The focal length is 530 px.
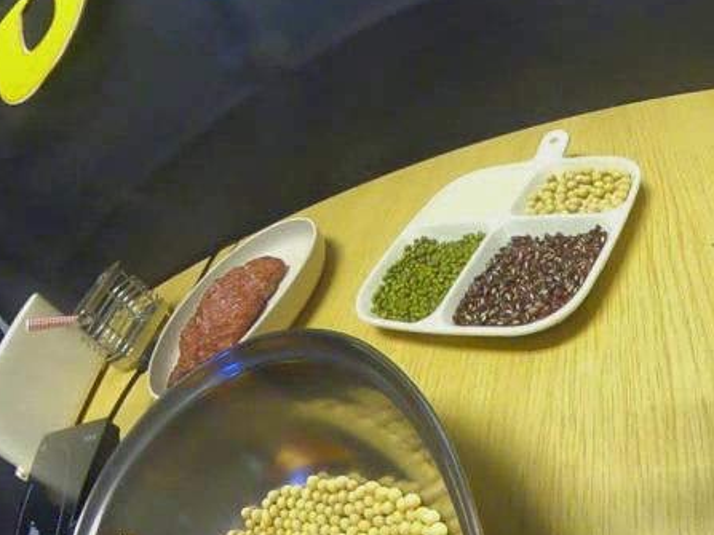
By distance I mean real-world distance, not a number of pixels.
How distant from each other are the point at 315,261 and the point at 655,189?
0.254 metres

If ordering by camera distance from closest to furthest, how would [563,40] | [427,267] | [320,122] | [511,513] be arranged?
1. [511,513]
2. [427,267]
3. [563,40]
4. [320,122]

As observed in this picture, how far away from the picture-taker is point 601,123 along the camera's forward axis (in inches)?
15.47

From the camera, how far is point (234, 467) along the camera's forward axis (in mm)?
255

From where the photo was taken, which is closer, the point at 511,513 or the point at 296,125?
the point at 511,513

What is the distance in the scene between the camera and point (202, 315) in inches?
18.44

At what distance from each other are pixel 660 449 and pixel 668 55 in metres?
0.394

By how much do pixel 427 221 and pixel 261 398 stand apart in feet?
0.604

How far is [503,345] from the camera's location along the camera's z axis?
23.7 cm

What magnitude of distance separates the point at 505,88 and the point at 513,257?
0.861ft

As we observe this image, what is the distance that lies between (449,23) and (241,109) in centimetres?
25.2

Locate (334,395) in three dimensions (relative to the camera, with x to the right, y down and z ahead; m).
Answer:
(-0.011, 0.060, 0.215)

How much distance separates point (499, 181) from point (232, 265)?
0.986ft

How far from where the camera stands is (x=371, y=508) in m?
0.205

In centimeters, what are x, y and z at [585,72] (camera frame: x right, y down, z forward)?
(17.8, -21.0, 40.6)

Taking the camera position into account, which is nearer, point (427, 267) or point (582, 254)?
point (582, 254)

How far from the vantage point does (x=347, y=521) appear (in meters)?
0.208

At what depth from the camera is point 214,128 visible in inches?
23.51

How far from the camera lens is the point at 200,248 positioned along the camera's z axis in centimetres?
74.3

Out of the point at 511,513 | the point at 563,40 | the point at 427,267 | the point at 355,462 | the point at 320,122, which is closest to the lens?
the point at 511,513

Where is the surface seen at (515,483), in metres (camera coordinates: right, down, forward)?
(0.057, 0.093, 0.172)

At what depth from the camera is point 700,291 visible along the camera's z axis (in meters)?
0.188

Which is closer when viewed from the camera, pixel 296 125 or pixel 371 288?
pixel 371 288
